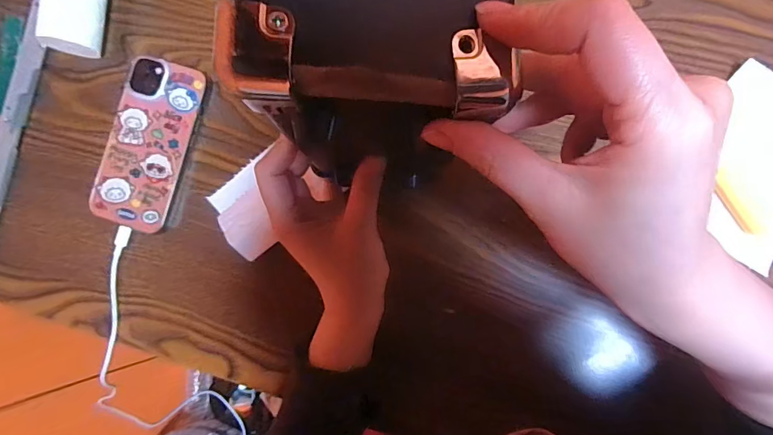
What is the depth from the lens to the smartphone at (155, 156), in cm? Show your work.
Opposite edges: (172, 62), (119, 226)
Real size across the view: about 14.8 cm
Size in pixels = sqrt((172 - 119)^2 + (226 - 62)^2) = 172 px
Focal length: about 430 px
Distance from the camera = focal length * real size / size in pixels = 430 * 14.8 / 172 = 37.0 cm
